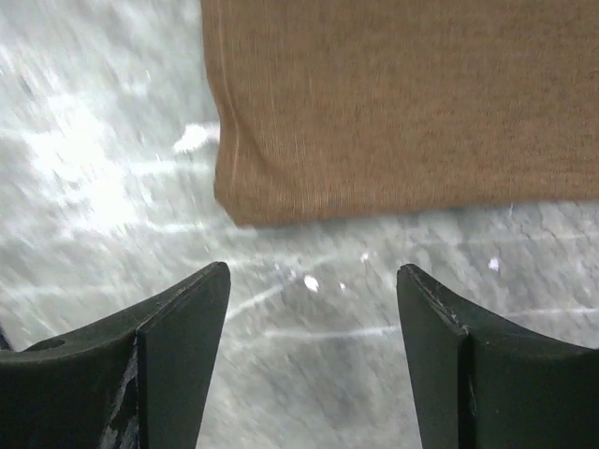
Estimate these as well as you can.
Input: gripper to the brown napkin at (404, 105): go left or go right?
Output: right
Input: How far off is the brown napkin at (404, 105) from whoever took this picture in mm? Digits only.
Output: 189
